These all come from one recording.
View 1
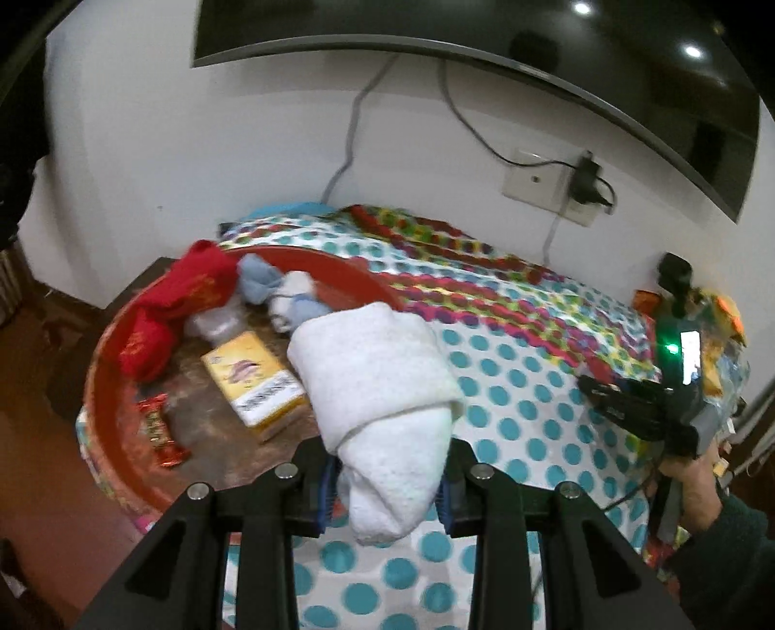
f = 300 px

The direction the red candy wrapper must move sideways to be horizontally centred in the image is right.
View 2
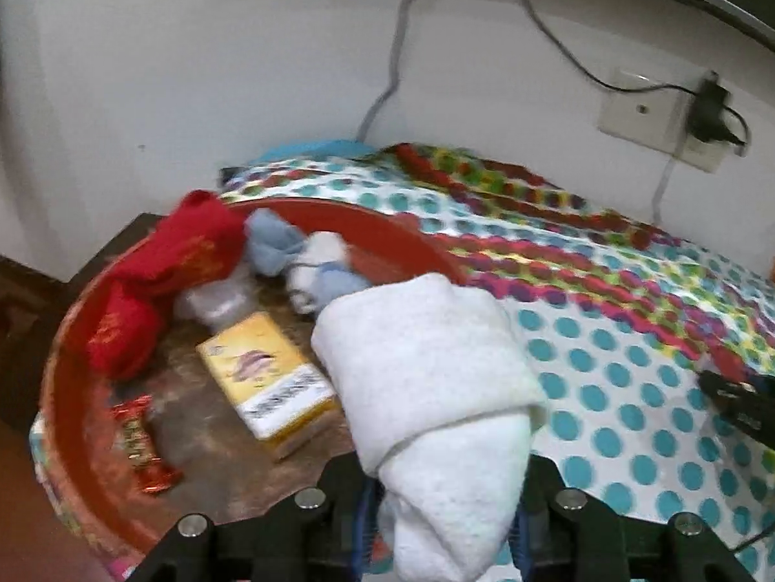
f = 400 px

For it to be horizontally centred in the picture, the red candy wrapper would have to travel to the right.
